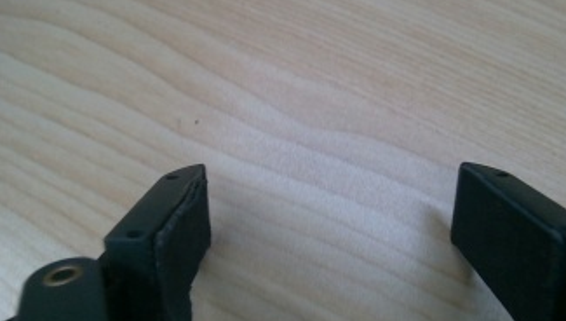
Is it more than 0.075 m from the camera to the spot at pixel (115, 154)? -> yes
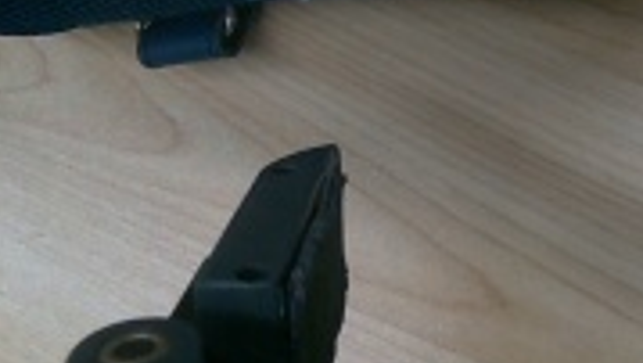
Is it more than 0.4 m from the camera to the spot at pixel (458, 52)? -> no
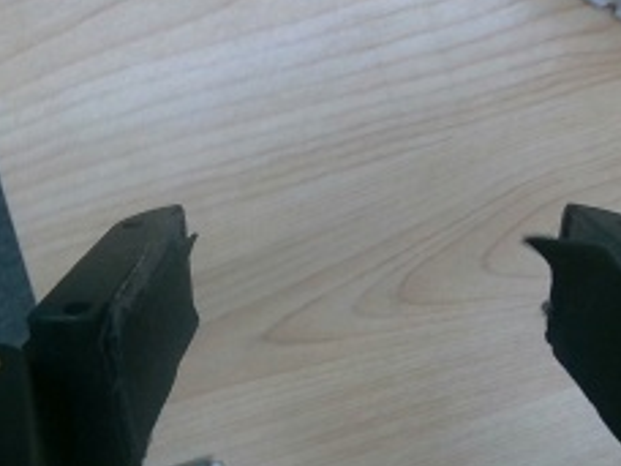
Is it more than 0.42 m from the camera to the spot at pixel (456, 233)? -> no
